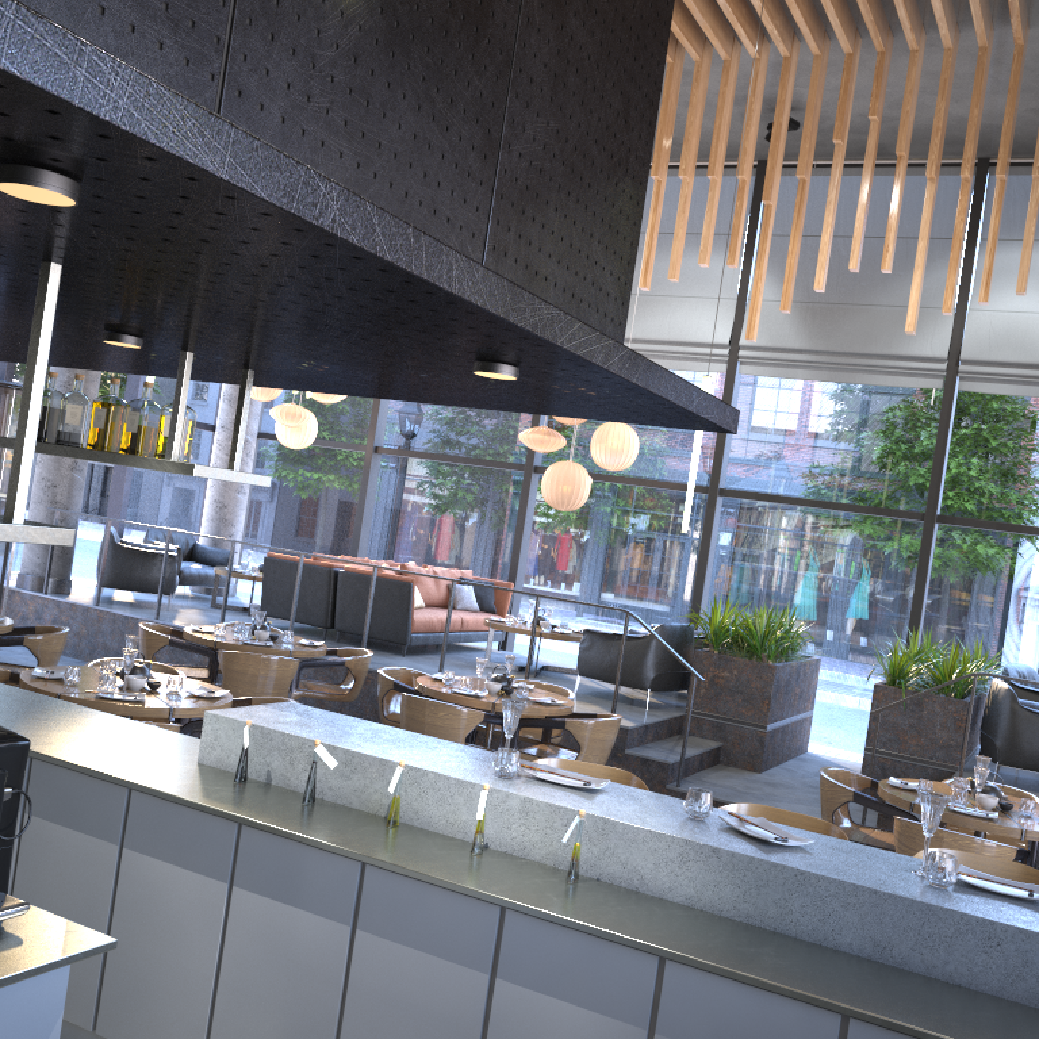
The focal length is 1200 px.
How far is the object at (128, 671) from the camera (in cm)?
611.2
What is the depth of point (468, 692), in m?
7.88
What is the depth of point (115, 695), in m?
5.95
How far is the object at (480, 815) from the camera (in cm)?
353.3
